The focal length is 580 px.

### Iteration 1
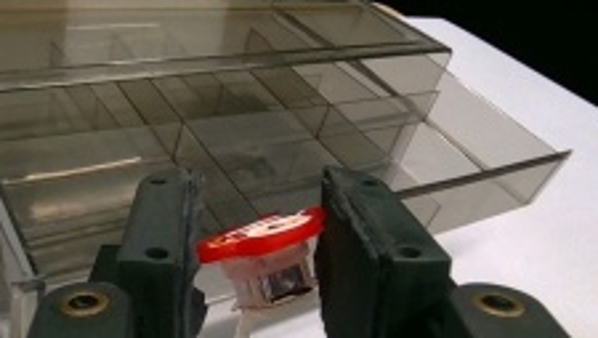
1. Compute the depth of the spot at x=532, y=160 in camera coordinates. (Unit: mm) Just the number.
240
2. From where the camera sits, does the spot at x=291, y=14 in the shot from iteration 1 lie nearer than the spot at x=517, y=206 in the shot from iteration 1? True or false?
False.
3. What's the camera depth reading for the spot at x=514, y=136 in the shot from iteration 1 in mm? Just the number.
267

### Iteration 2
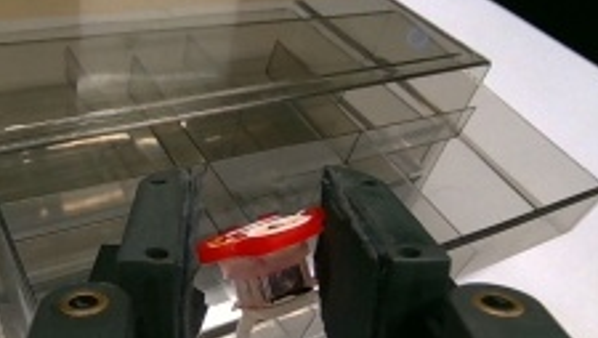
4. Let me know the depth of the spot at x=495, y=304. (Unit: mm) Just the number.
65
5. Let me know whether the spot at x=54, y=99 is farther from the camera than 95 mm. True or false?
True.
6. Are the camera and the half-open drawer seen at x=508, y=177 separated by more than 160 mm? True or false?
True.
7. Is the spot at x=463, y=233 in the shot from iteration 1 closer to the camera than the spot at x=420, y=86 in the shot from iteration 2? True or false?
False.
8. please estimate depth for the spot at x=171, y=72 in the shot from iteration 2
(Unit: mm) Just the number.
245
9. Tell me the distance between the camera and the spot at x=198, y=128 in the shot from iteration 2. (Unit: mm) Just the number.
203
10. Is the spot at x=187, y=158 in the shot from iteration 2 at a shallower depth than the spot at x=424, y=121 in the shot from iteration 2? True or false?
True.
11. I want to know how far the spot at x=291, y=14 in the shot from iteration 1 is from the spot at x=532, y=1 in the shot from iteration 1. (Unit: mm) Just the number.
925
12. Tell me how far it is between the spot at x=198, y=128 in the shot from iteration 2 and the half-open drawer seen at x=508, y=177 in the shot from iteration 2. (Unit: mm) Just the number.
144
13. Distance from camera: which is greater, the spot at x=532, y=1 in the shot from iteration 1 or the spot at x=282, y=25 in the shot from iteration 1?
spot at x=532, y=1 in the shot from iteration 1
